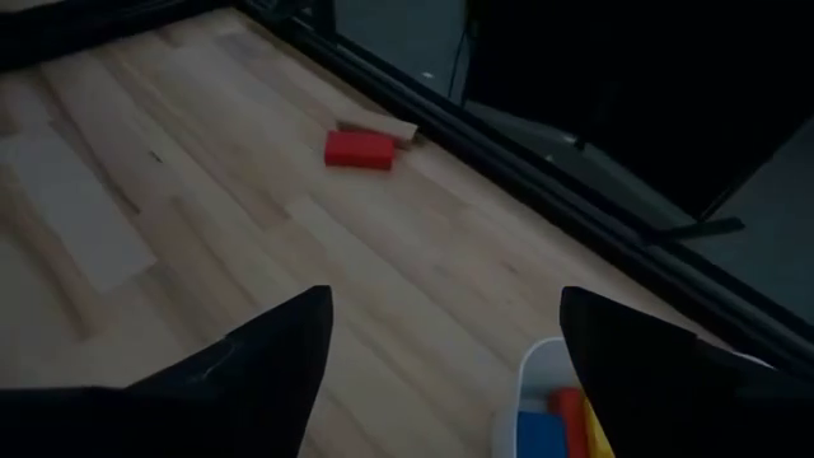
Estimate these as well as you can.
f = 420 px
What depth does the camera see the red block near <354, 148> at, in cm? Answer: Around 37.2 cm.
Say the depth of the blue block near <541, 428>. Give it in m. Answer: Around 0.226 m.
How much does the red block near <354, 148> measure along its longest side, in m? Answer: Around 0.060 m.
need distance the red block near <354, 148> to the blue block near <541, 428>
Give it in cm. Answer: Around 26.4 cm.
